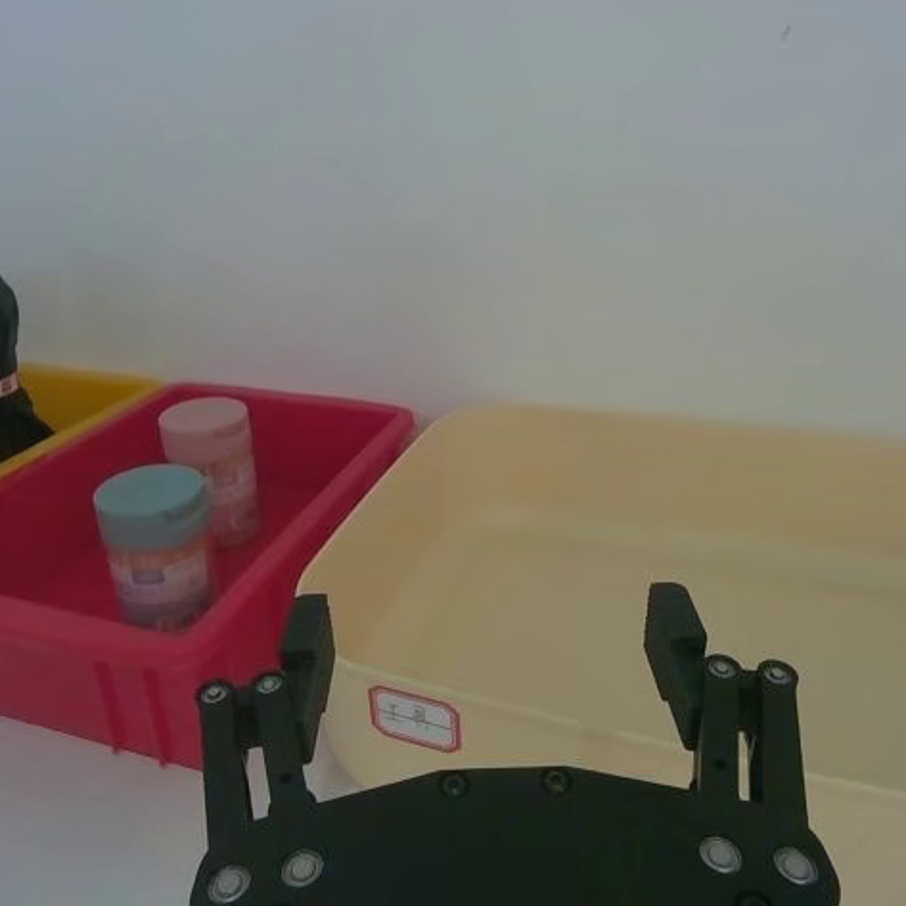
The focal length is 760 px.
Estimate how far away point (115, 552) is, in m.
0.342
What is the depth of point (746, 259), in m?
0.398
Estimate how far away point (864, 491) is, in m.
0.416
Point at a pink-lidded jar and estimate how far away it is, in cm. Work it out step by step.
Pixel: (207, 430)
Edge pixels: (201, 400), (217, 542)
Size in the image = √((217 - 201)² + (542 - 400)²) = 143 px
Actual size ≈ 8.4 cm
Distance = focal length × actual size / size in the image = 760 × 8.4 / 143 = 44.6 cm
